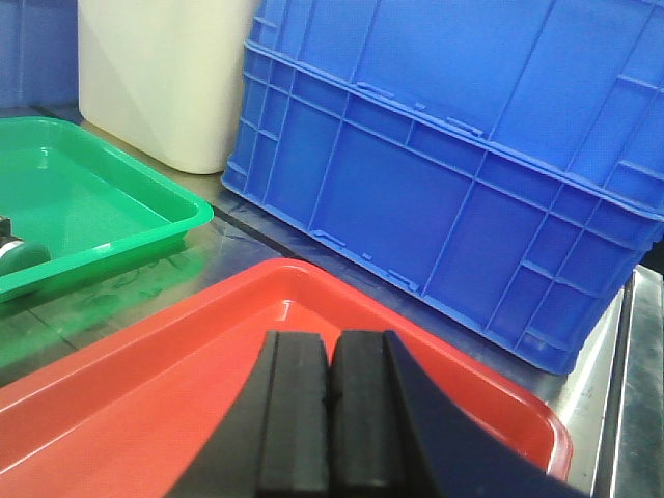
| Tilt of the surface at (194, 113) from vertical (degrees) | 4 |
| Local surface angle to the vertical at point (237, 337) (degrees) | 86 |
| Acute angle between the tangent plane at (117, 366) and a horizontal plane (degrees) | 73 |
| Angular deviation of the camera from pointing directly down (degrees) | 62 |
